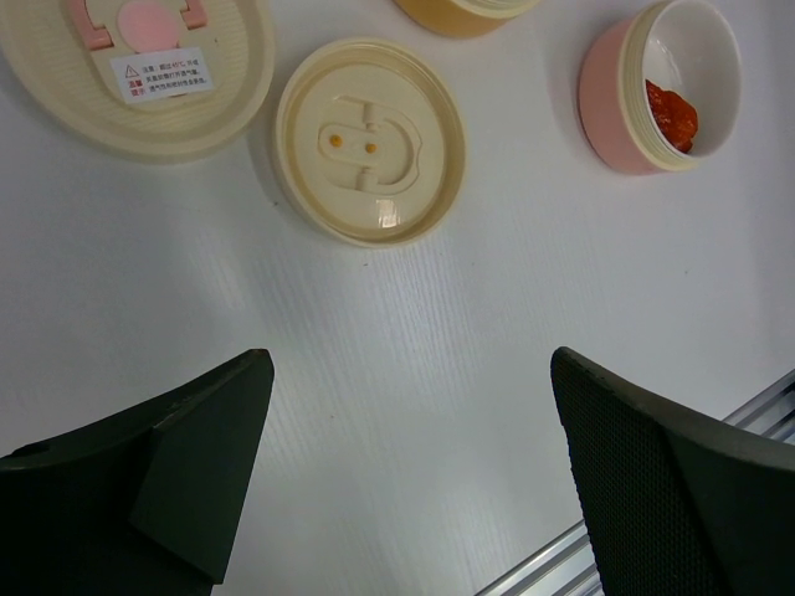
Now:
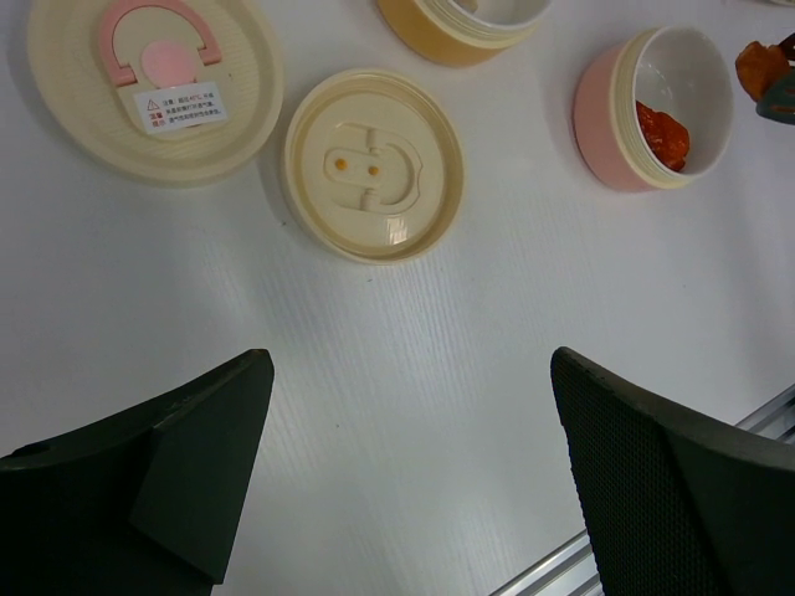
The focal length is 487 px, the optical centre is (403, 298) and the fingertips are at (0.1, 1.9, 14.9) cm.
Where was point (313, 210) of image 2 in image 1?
[307, 189]
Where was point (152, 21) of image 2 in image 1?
out of view
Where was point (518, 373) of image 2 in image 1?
[518, 362]
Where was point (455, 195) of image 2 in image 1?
[456, 175]
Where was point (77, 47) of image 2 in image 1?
[44, 4]
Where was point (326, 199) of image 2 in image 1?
[320, 178]
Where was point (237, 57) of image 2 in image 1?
[224, 21]
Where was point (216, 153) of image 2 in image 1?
[202, 126]
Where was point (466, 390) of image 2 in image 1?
[465, 379]
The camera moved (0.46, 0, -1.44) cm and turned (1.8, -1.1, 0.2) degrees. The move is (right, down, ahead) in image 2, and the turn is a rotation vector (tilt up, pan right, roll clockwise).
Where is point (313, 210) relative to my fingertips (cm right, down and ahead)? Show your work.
Same point in image 1: (307, 189)
Lens distortion: small
Corrected for the turn = (307, 189) rotated by (-1.8, 1.1, -0.2) degrees = (317, 206)
Parallax in x = 317 − 313 = 4 px, too small to triangulate
Depth ≈ 28.1 cm
Right of the camera = (x − centre x) × depth / focal length = (313 − 403) × 28.1 / 487 = -5.2 cm
Down from the camera = (y − centre y) × depth / focal length = (210 − 298) × 28.1 / 487 = -5.1 cm
Offset = (right, down, depth) − fingertips = (-5.2, -5.1, 28.1) − (0.1, 1.9, 14.9) = (-5.3, -7.0, 13.2) cm
Between the fingers? no
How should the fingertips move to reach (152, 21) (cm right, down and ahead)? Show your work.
Same point in image 1: out of view, so can't triangulate
Depth ≈ 23.5 cm
Right of the camera ≈ -12.3 cm
Down from the camera ≈ -13.6 cm
Offset = (right, down, depth) − fingertips = (-12.3, -13.6, 23.5) − (0.1, 1.9, 14.9) = (-12.4, -15.5, 8.6) cm
Between the fingers? no
